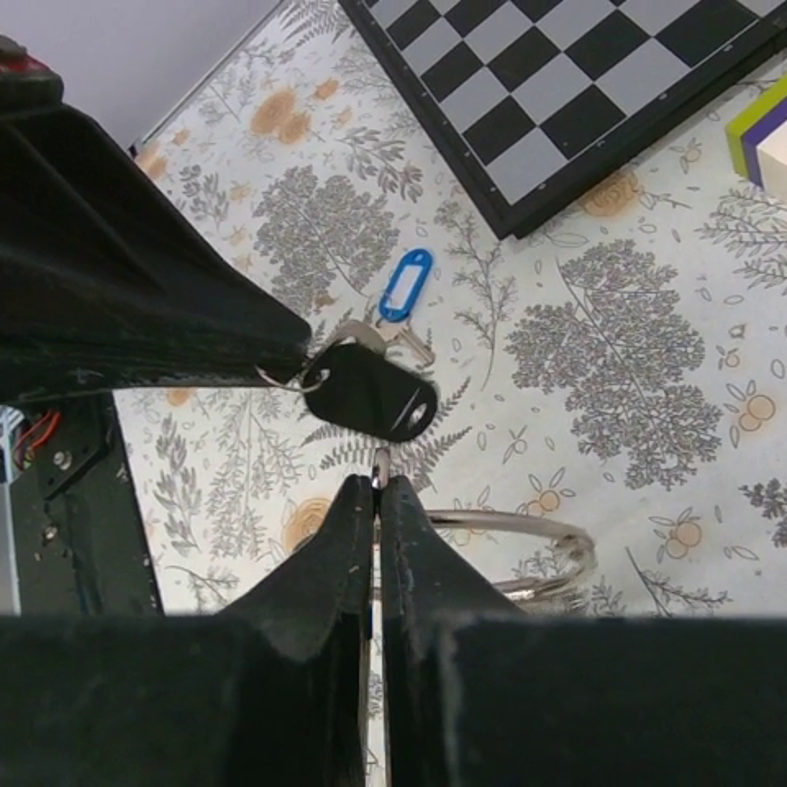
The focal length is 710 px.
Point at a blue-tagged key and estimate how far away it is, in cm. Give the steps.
Location: (417, 263)
Endpoints: (388, 320), (424, 249)
Apparent size = √((424 − 388)² + (320 − 249)²) = 80 px
Physical size ≈ 4.8 cm
Distance = focal length × physical size / apparent size = 710 × 4.8 / 80 = 42.6 cm
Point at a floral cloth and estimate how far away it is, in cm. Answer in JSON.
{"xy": [759, 392], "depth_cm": 29.1}
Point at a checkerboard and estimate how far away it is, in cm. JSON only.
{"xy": [546, 86], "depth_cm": 39.2}
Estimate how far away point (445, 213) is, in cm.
42.7
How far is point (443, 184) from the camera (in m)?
0.436
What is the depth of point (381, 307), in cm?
42.1
